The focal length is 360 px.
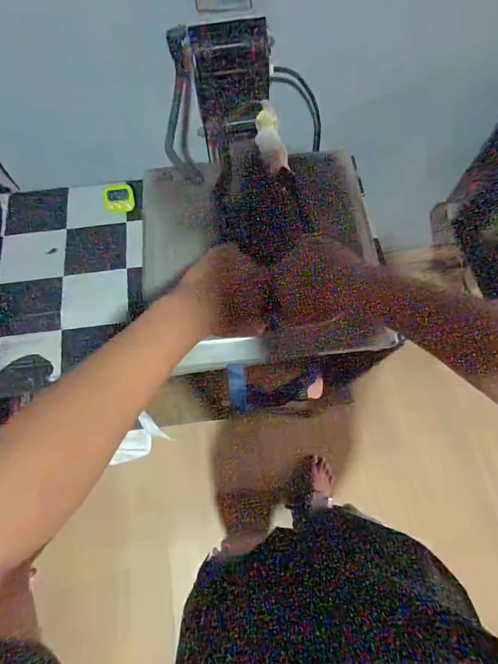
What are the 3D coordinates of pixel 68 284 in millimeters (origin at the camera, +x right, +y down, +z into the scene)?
(-407, -107, 800)

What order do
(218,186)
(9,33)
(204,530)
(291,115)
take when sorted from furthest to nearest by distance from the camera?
(204,530) > (291,115) > (9,33) > (218,186)

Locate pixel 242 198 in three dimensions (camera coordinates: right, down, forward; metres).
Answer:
(-0.011, -0.236, 0.626)

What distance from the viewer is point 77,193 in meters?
0.855

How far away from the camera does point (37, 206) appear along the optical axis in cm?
85.7

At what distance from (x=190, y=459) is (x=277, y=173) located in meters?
1.230

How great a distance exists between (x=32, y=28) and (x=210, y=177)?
20.02 inches

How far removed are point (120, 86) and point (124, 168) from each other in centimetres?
17.2

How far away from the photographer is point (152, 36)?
0.756 meters

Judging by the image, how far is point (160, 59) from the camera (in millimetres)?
788

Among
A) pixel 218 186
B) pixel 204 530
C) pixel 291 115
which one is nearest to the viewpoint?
pixel 218 186

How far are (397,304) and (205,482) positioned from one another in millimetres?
1103

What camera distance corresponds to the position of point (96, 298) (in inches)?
32.97

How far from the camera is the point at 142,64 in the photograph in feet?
2.597

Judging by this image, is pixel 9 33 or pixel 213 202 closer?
pixel 213 202

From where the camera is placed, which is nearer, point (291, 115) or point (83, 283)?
point (83, 283)

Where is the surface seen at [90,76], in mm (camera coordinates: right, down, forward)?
(-351, -566, 783)

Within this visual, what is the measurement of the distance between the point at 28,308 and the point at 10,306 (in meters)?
0.038

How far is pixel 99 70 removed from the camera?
2.580ft

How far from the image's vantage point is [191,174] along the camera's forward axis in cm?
60.8

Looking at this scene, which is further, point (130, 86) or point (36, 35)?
point (130, 86)

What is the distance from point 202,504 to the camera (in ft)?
4.877

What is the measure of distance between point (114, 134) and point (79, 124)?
77 mm
